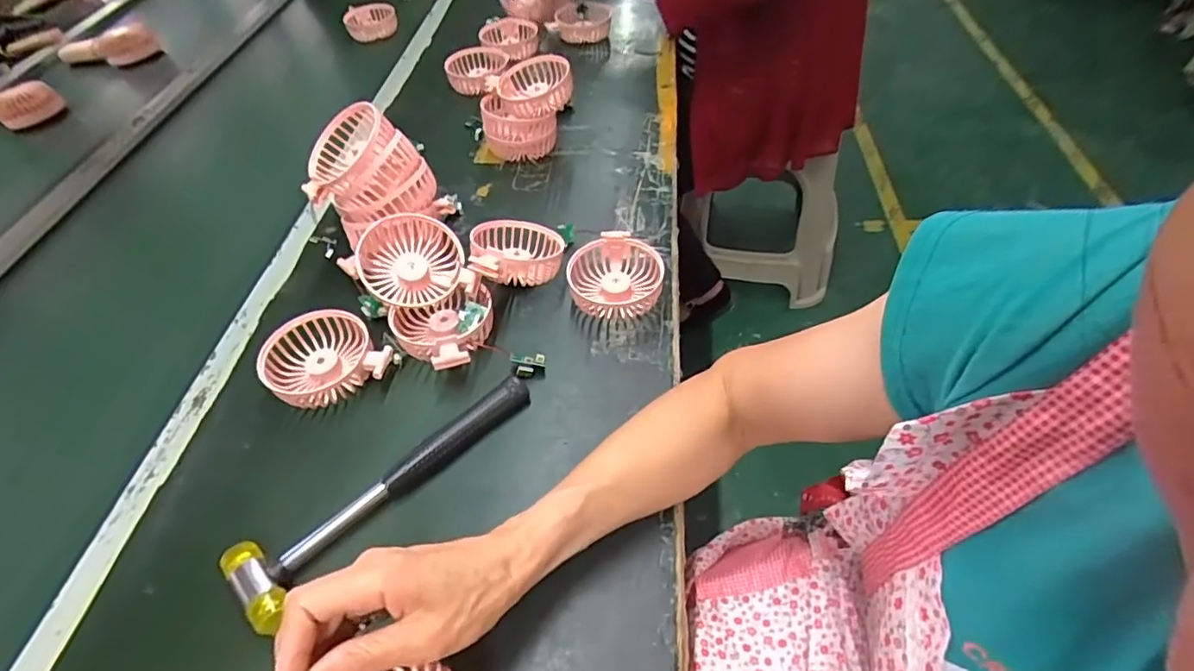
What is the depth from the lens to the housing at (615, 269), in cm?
55.7
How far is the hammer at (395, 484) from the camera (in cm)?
43.6
